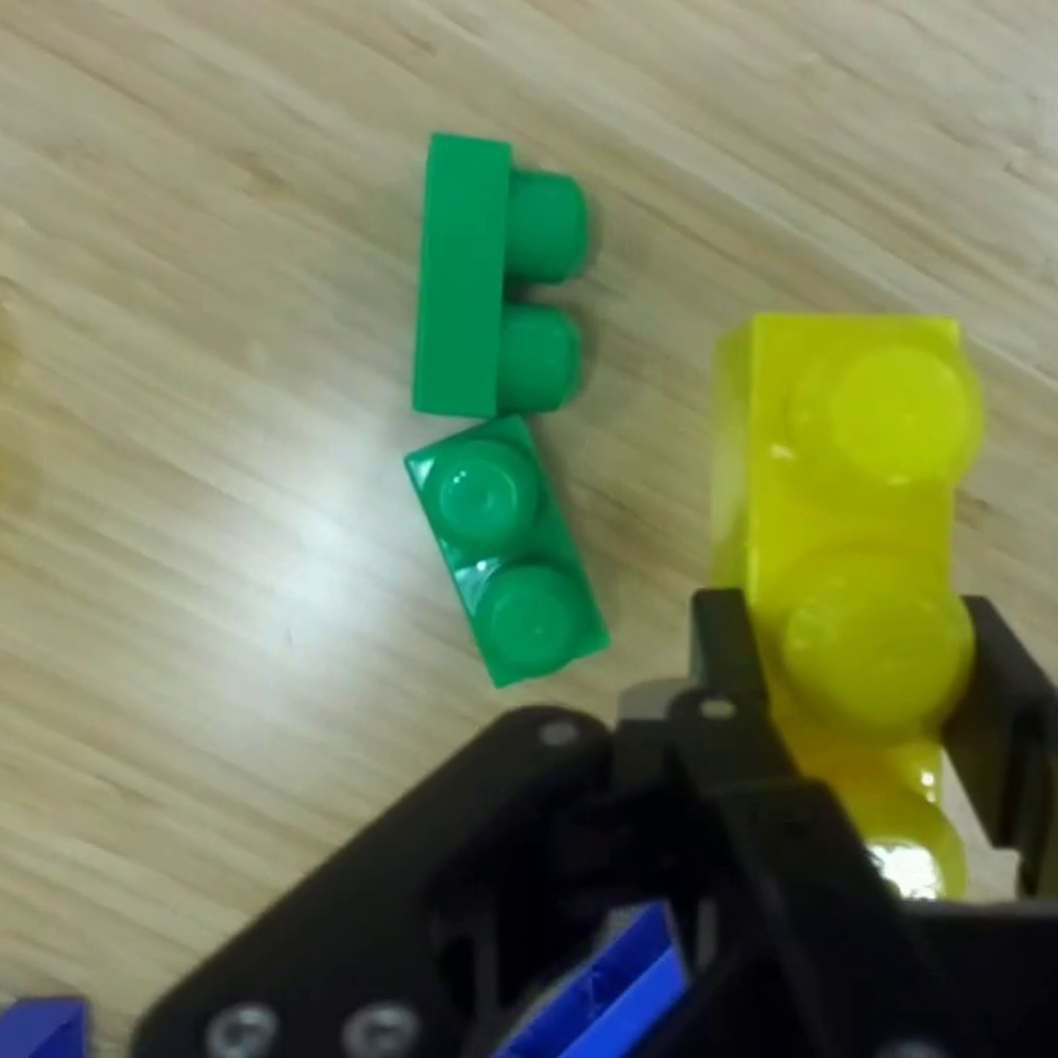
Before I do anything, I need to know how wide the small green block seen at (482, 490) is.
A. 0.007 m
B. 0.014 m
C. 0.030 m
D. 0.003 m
C.
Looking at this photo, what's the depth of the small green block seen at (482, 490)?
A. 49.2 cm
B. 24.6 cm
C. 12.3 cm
B.
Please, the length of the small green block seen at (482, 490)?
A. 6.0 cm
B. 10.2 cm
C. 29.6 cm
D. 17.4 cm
A.
